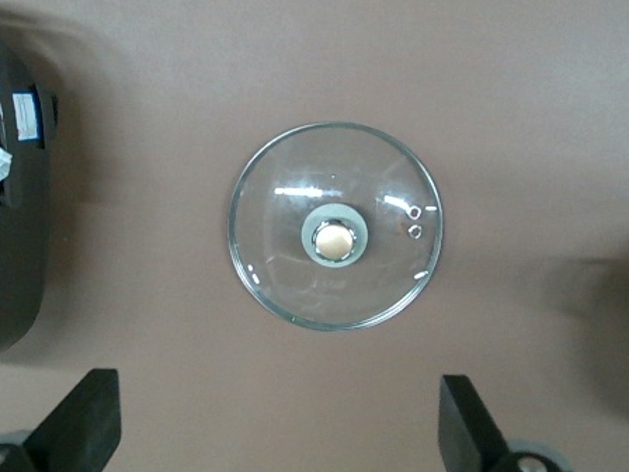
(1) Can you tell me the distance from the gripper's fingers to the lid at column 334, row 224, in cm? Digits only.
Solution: 40.1
